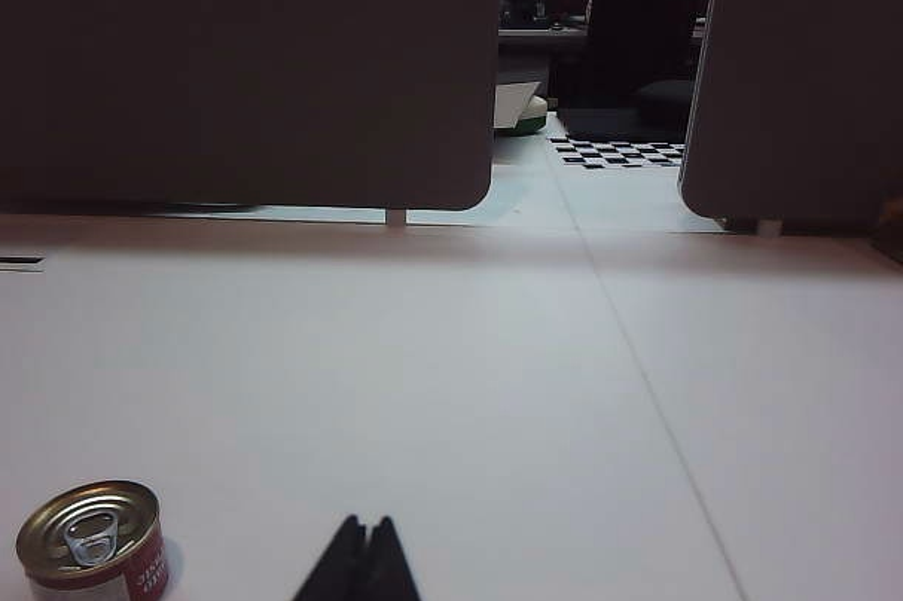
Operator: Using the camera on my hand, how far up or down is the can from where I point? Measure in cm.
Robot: down 15.4 centimeters
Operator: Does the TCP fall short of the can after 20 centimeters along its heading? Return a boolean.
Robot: false
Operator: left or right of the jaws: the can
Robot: left
